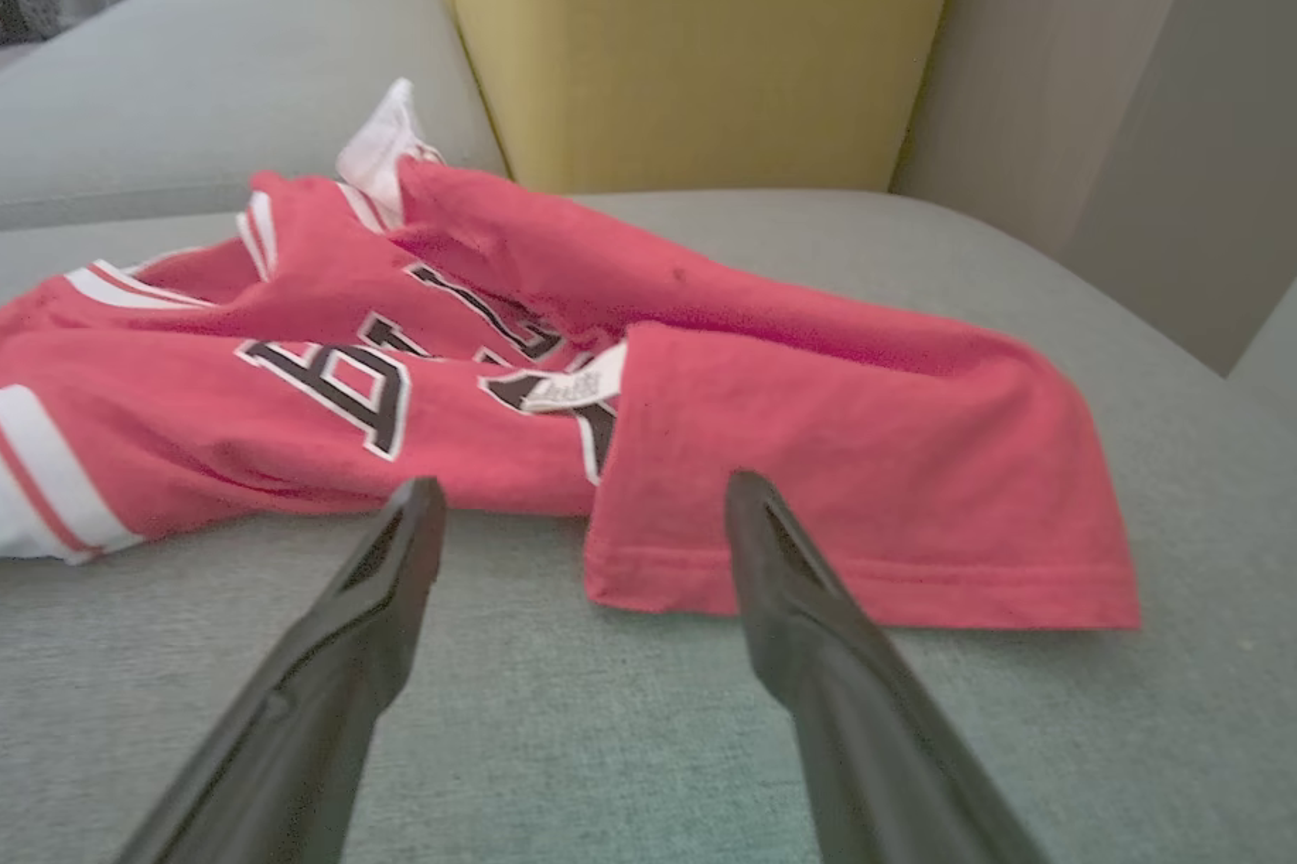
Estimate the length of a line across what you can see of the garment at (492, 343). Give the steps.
Actual span: about 37.7 cm
Edges: (11, 302), (1078, 394)
Span in pixels = sqrt((1078 - 11)^2 + (394 - 302)^2) = 1071 px
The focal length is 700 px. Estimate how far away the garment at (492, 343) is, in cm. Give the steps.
Distance = focal length * actual span / span in pixels = 700 * 37.7 / 1071 = 24.6 cm
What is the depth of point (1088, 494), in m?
0.182
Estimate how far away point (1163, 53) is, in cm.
39.0
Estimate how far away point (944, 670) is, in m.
0.177
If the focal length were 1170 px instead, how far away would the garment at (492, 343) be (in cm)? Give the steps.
Distance = focal length * actual span / span in pixels = 1170 * 37.7 / 1071 = 41.2 cm
